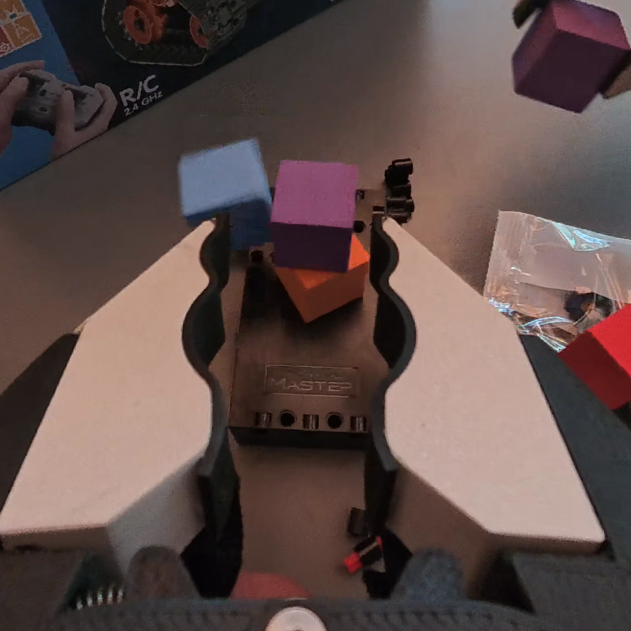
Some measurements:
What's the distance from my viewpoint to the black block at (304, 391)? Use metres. 0.186 m
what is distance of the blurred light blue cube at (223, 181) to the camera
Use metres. 0.162 m
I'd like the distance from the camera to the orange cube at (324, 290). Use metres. 0.181 m
